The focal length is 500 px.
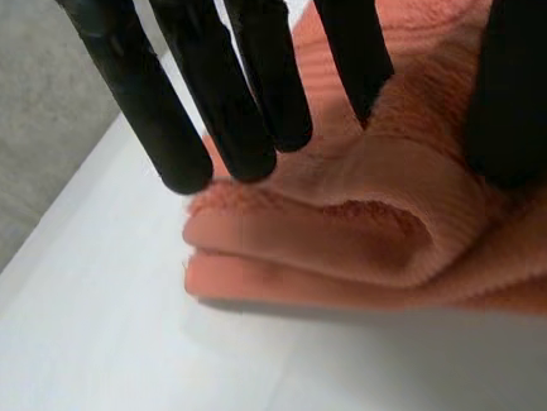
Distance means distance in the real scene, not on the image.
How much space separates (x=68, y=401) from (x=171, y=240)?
0.09m

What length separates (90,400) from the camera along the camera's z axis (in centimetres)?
22.3

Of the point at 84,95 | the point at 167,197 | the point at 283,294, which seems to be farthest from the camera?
the point at 84,95

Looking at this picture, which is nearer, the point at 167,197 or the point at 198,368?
the point at 198,368

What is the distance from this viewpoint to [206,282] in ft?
0.66

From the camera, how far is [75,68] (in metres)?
0.64

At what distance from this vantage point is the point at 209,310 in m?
0.20

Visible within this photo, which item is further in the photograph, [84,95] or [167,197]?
[84,95]

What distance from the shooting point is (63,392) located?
248 millimetres

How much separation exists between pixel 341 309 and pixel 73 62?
59.5 centimetres

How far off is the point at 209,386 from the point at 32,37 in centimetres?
58.0

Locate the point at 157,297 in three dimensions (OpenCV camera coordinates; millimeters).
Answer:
(-53, 42, 235)

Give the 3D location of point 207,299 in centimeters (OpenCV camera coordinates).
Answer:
(-2.6, 3.8, 20.4)

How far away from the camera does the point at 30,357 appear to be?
1.027 ft

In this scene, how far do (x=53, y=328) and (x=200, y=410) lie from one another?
0.19 meters

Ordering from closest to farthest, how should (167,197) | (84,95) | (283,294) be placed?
(283,294)
(167,197)
(84,95)

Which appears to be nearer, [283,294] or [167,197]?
[283,294]

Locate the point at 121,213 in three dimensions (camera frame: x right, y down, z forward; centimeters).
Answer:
(-10.6, 0.5, 36.1)

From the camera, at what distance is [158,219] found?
0.969 feet

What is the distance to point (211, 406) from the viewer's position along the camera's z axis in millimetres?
162

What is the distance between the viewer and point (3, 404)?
0.30 metres

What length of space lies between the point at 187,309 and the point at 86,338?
0.288 ft

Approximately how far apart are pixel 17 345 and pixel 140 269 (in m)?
0.14
